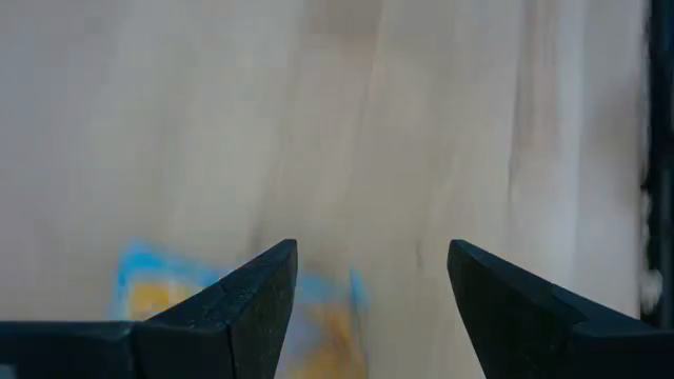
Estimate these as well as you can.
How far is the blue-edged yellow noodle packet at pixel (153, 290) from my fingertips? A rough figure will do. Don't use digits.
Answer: thirteen centimetres
